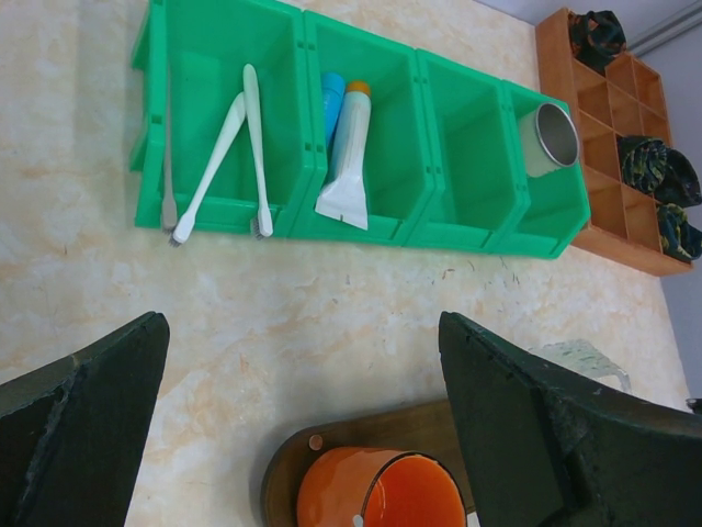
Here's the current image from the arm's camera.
**If someone said the orange cap @ 355,87 is nearer the camera than the orange plastic mug, would they be right or wrong?**
wrong

**Ranking the objects by how close they appear to the image's bottom edge, closest first, does the orange plastic mug rank above the orange cap @ 355,87?**
yes

**If a background remover erased everything farther away than the nearer of the orange plastic mug and the orange cap @ 355,87, would the orange plastic mug survive?**
yes

